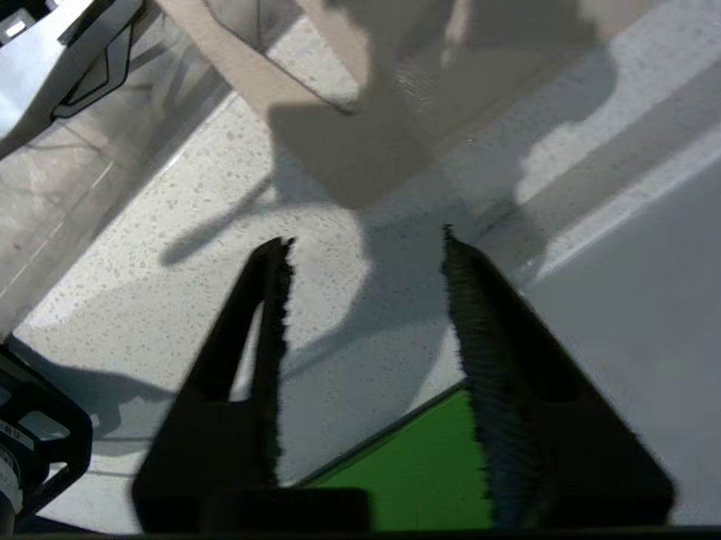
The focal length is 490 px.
**Which one is closer up, the cutting board seen at <364, 149> or the spot at pixel <309, 31>?**
The spot at pixel <309, 31>

**Going by depth from the camera, is the spot at pixel <381, 467> the nearer one relative to the spot at pixel <667, 319>?**
No

**From where this photo was taken, how far away is the spot at pixel <580, 241>?**
28.1 centimeters

**I need to know: is the spot at pixel <245, 130> nearer the camera than the spot at pixel <34, 150> is?**
Yes

**Estimate the distance from the camera to the spot at pixel <678, 284>.**
23.7 centimeters

